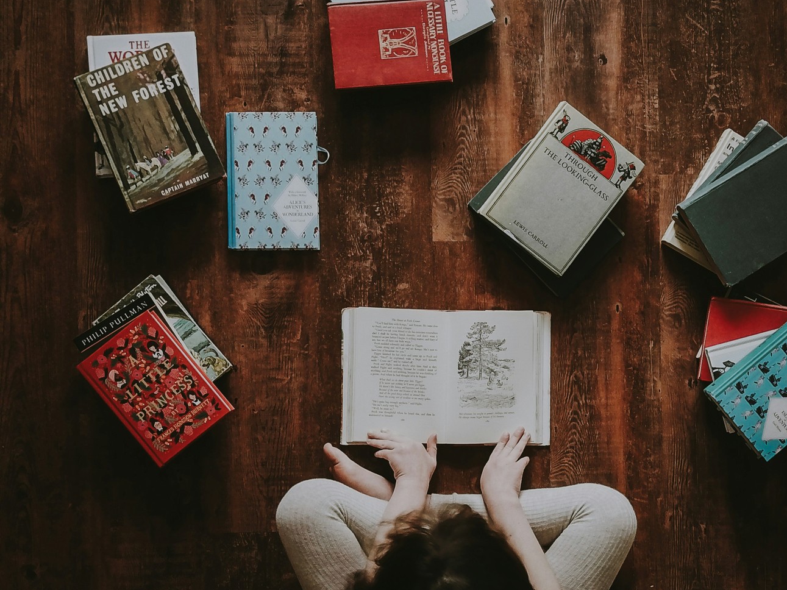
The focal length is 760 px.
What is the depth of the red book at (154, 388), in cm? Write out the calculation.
Edge pixels: (108, 335), (194, 440)
True size: about 26.2 cm
Size in pixels = sqrt((194 - 108)^2 + (440 - 335)^2) = 136 px
Distance = focal length * true size / size in pixels = 760 * 26.2 / 136 = 146.4 cm
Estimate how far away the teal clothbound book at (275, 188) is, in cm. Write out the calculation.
Edge pixels: (275, 111), (274, 248)
True size: about 27.5 cm
Size in pixels = sqrt((275 - 274)^2 + (248 - 111)^2) = 137 px
Distance = focal length * true size / size in pixels = 760 * 27.5 / 137 = 152.6 cm
